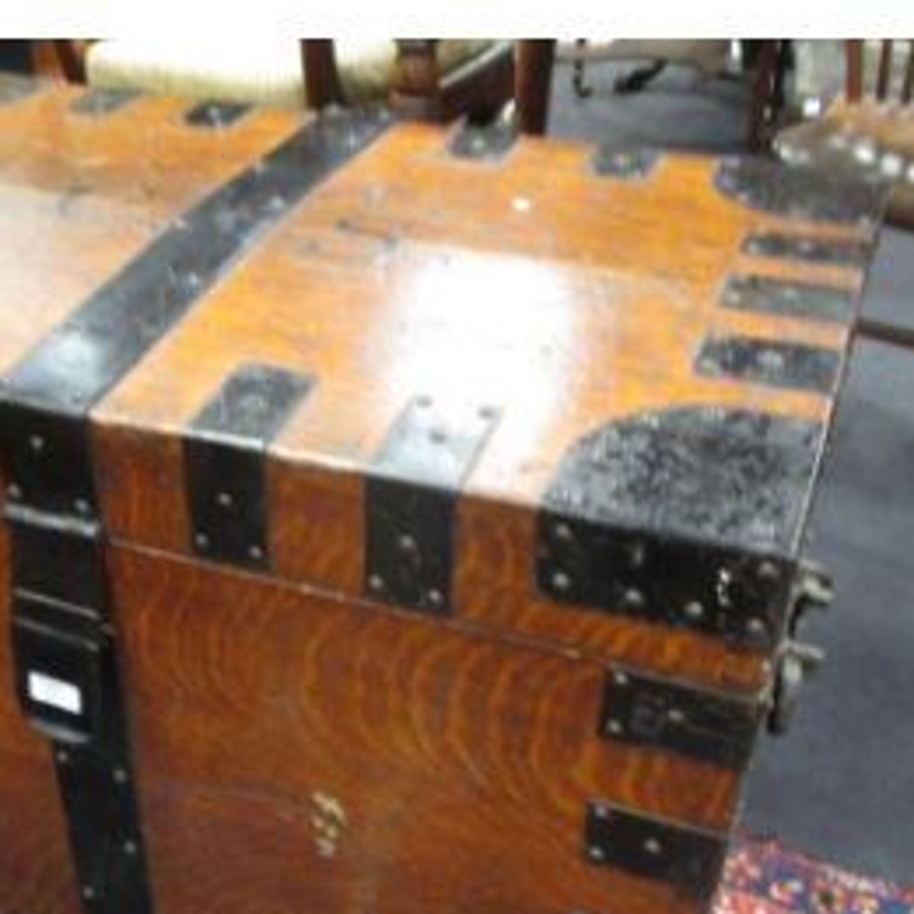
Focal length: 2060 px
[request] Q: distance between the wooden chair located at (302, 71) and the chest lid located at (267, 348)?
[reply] About 0.93 meters
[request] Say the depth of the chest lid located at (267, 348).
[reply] About 1.30 meters
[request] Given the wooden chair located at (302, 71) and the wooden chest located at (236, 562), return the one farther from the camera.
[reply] The wooden chair
